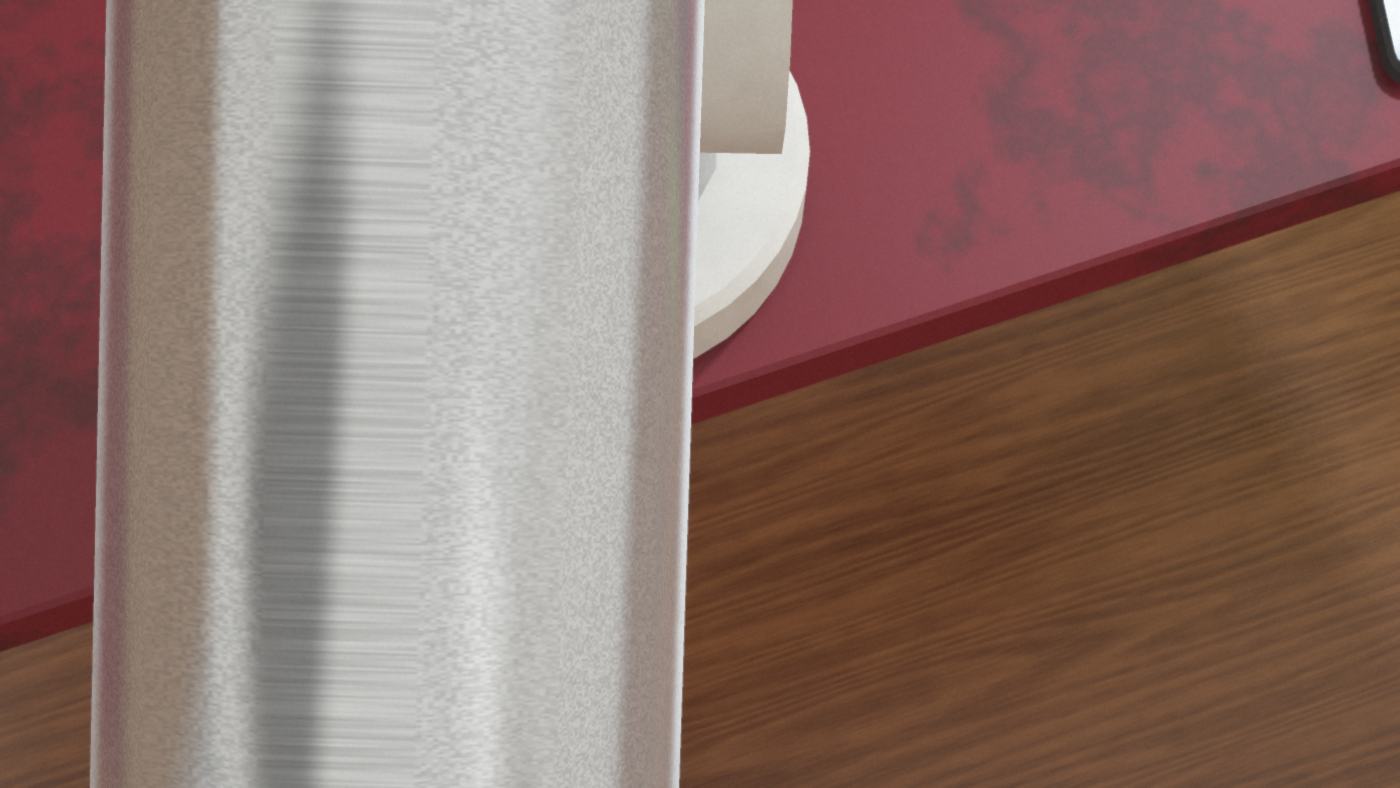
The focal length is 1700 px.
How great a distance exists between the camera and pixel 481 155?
19.7 centimetres

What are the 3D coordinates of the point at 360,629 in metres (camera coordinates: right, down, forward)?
(-0.039, 0.027, 0.196)

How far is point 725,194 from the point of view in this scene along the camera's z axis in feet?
1.689

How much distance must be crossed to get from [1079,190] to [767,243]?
4.49 inches

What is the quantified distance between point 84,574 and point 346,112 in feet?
1.185

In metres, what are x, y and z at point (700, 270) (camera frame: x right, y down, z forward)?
(0.000, -0.037, 0.507)

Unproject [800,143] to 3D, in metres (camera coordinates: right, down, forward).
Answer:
(0.031, -0.077, 0.522)

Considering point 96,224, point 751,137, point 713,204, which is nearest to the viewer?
point 751,137

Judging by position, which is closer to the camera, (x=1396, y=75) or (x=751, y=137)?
(x=751, y=137)

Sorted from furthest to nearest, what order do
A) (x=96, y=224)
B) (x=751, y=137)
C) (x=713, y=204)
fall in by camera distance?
(x=96, y=224) → (x=713, y=204) → (x=751, y=137)

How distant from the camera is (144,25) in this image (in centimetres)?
20.4

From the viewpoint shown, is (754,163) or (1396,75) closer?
(754,163)

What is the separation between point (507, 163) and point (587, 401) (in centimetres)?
3.0

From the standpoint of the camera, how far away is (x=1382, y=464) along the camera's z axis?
54.73 inches

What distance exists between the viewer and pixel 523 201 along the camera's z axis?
199mm

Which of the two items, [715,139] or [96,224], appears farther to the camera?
[96,224]

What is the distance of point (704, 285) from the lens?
505 millimetres

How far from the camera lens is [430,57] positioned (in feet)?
0.635

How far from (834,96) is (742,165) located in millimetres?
64

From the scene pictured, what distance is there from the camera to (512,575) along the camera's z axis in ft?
0.658

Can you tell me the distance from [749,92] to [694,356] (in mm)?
149

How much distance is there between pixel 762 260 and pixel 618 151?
304 millimetres

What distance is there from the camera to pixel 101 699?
0.704 feet
